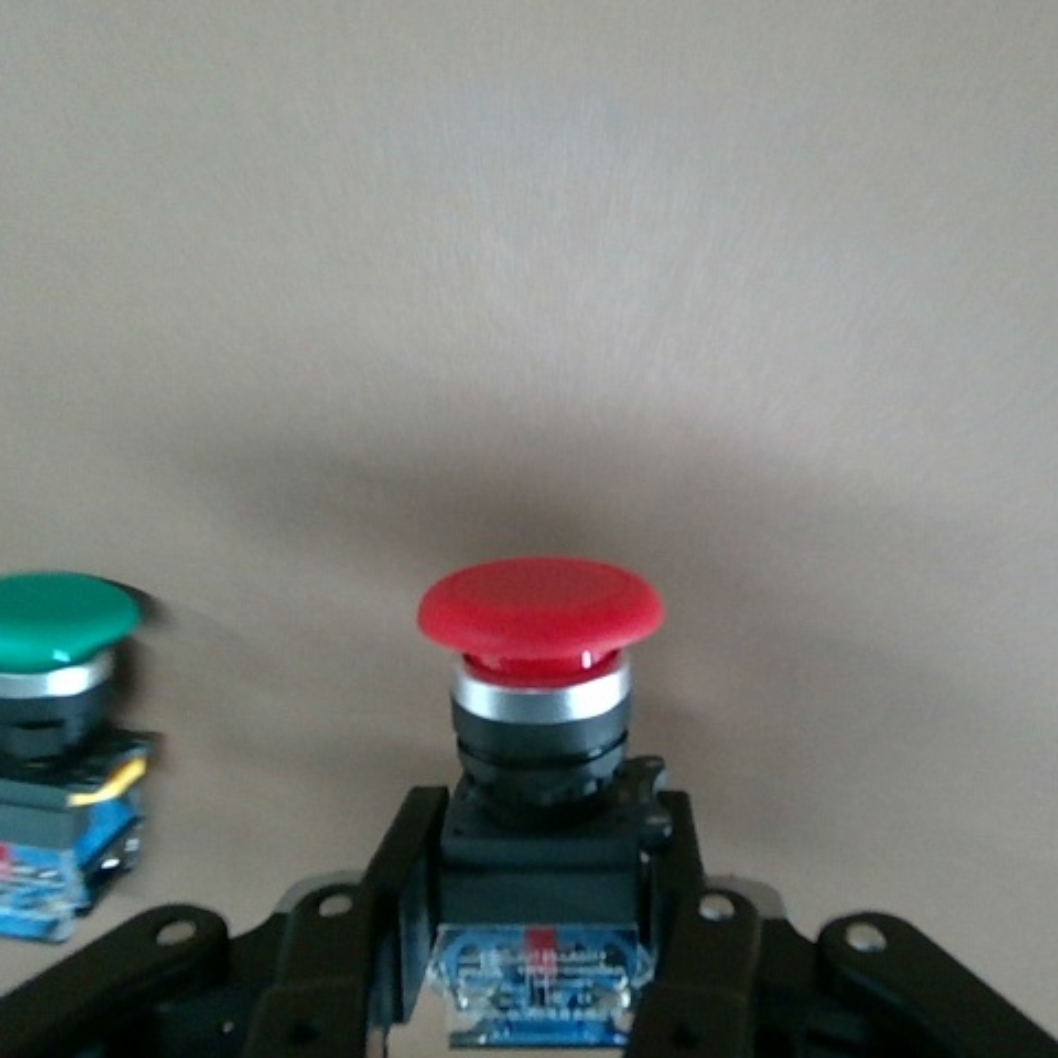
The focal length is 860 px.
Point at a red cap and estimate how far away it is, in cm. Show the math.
Pixel: (538, 622)
Opposite edges: (419, 621), (660, 621)
Span in the image = 660 − 419 = 241 px
Actual span ≈ 4.3 cm
Depth = focal length × actual span ÷ span in the image = 860 × 4.3 ÷ 241 = 15.3 cm
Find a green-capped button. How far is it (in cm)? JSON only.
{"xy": [23, 622], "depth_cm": 17.9}
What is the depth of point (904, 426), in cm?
19.7
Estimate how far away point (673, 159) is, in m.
0.19
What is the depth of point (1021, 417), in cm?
19.6
